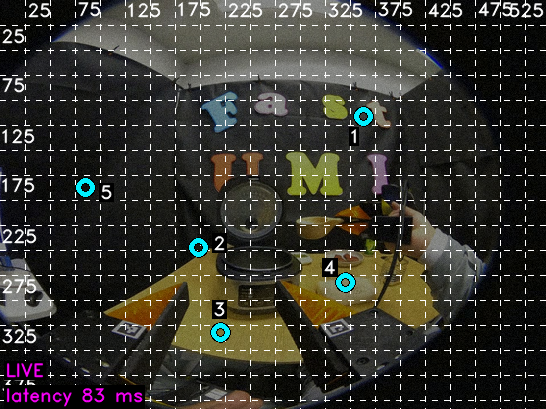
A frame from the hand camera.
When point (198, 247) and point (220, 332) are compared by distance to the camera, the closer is point (220, 332).
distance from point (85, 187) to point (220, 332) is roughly 85.3 cm
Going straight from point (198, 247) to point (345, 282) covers 89.7 cm.
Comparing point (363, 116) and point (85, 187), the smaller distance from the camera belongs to point (85, 187).
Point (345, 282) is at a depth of 46.6 cm.
